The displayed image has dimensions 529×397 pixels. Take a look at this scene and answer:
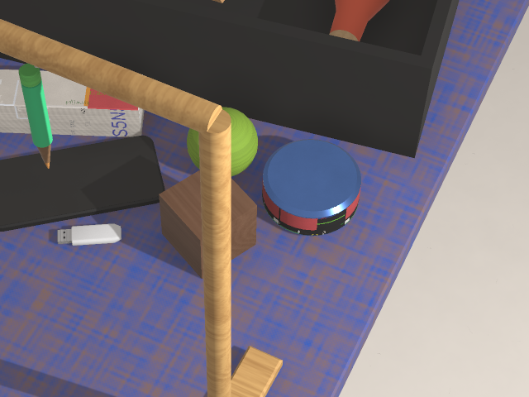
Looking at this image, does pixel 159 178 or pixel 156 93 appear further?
pixel 159 178

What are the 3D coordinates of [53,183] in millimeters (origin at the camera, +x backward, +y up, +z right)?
(-1083, 13, -185)

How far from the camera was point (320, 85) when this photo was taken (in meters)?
1.08

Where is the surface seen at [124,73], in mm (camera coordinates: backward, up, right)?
(-646, 65, -73)

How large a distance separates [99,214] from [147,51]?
0.507 ft

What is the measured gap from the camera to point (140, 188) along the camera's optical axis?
3.548ft

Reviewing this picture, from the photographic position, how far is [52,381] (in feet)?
3.21

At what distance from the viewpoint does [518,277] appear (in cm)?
176.7

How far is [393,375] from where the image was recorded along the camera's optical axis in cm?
167.1

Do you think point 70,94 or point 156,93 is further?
point 70,94

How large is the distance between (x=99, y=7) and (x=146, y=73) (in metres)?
0.08

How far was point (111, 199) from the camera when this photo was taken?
107.4 centimetres

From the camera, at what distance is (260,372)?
97.4cm

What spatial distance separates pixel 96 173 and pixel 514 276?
0.86m

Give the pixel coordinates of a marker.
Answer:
[36,109]

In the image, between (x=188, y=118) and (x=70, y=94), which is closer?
(x=188, y=118)

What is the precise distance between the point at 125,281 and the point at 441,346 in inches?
30.16

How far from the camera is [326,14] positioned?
1218 mm
